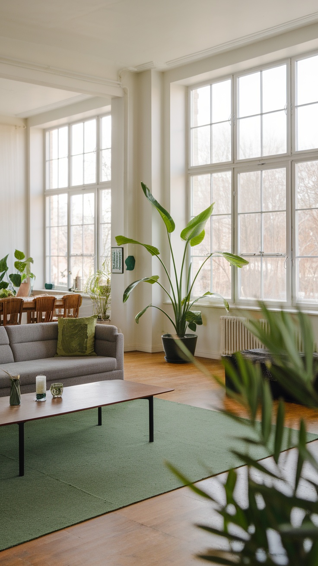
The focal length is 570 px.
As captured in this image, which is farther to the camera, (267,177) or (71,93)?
(71,93)

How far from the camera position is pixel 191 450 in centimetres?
387

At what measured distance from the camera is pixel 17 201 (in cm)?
1083

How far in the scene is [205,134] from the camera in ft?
26.3

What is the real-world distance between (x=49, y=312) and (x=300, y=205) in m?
3.51

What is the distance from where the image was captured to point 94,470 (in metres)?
3.50

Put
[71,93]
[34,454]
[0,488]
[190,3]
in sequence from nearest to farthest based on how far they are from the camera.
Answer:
[0,488] < [34,454] < [190,3] < [71,93]

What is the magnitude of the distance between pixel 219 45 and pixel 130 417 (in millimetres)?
4834

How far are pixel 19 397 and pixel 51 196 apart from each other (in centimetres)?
761

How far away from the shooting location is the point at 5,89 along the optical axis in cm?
898

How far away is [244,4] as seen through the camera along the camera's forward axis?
5922mm

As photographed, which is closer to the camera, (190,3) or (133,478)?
(133,478)

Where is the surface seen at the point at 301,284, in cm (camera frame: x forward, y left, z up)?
(682, -172, -1)

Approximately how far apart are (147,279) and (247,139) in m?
2.26

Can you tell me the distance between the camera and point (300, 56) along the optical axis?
268 inches

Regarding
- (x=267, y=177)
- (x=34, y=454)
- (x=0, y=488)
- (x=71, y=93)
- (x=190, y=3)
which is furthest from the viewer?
(x=71, y=93)

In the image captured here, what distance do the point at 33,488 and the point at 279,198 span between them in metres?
4.93

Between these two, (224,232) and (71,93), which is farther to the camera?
(71,93)

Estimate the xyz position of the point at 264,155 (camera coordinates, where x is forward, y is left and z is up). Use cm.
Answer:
(718, -133, 162)

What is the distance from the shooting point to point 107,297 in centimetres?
883

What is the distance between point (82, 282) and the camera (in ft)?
32.9

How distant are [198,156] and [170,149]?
1.37ft

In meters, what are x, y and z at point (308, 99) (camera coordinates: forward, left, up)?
(6.71, -1.77, 2.17)
